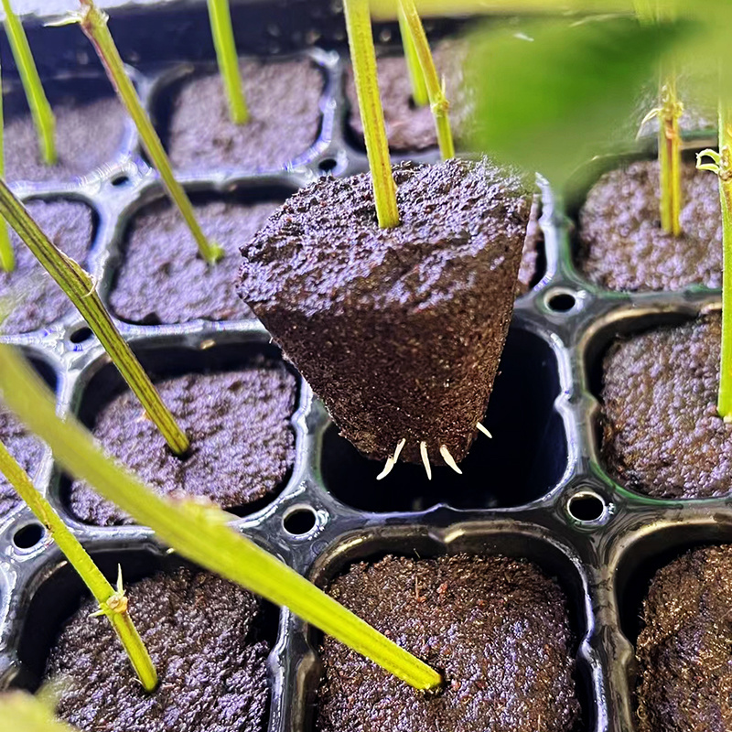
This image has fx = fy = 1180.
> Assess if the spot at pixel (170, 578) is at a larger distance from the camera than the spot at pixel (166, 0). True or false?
False
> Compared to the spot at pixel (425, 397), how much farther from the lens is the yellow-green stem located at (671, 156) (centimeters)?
About 4.7 cm.
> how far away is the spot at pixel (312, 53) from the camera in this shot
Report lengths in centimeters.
The spot at pixel (312, 53) sits about 32.2 cm away.
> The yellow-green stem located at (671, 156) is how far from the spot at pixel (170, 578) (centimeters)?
It's about 12.8 cm.
